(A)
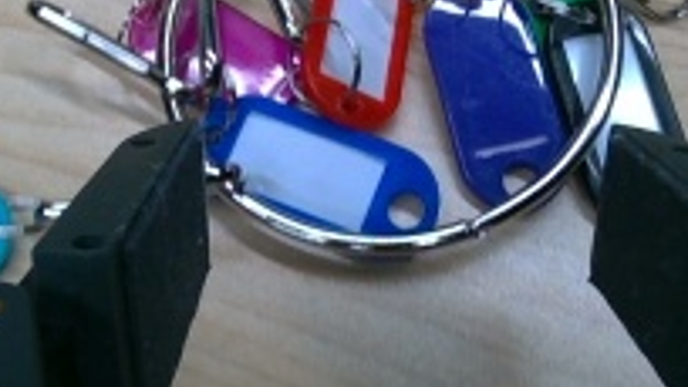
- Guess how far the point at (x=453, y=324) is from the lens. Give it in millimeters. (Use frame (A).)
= 132
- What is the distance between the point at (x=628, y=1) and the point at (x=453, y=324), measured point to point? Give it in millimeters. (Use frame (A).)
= 82
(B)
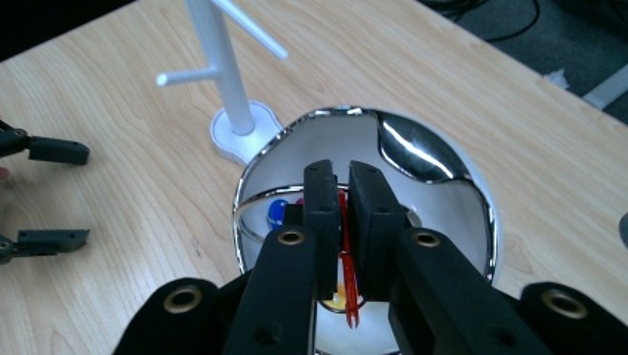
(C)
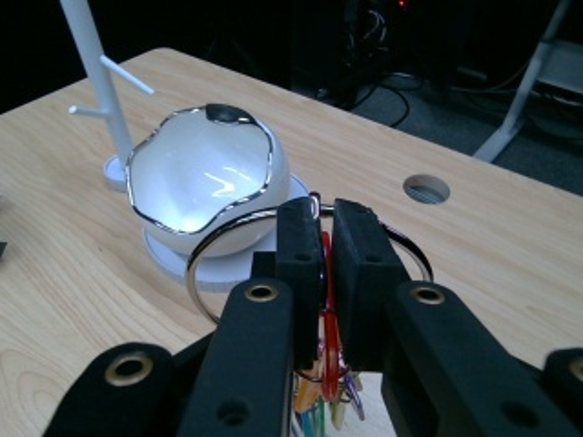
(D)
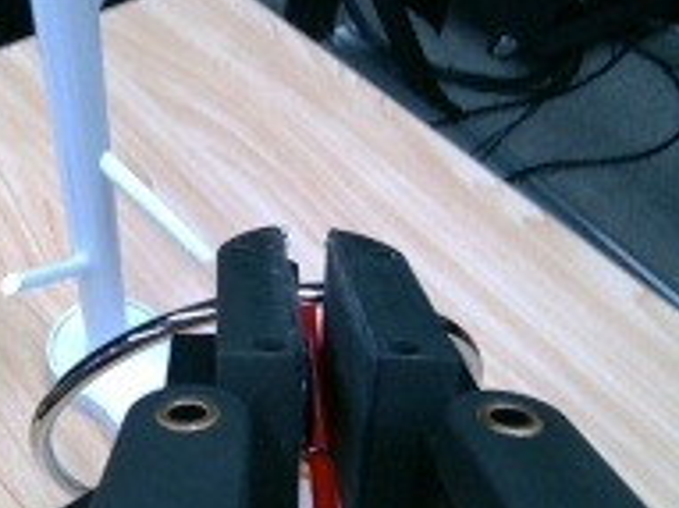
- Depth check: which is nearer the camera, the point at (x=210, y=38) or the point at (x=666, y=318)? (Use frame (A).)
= point at (x=666, y=318)
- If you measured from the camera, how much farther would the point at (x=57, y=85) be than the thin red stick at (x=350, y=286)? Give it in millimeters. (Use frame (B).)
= 246
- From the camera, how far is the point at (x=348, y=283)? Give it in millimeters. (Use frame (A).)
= 134
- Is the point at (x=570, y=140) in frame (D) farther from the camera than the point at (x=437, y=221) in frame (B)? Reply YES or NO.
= YES
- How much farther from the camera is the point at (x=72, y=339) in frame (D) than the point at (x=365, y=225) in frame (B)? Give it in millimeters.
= 278
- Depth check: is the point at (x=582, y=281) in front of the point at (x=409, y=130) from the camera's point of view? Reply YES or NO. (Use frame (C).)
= YES
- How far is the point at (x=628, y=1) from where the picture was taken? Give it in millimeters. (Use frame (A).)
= 157
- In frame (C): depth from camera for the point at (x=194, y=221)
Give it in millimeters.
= 303
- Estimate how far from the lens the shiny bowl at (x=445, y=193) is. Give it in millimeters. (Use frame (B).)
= 143
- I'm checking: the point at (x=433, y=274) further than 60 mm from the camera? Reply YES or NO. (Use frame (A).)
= YES
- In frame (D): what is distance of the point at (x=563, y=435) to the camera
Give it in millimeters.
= 72
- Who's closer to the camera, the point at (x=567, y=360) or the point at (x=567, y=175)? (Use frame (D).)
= point at (x=567, y=360)
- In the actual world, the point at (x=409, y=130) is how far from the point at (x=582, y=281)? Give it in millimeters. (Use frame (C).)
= 1411
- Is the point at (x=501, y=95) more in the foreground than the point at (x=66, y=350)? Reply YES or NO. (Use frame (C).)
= NO
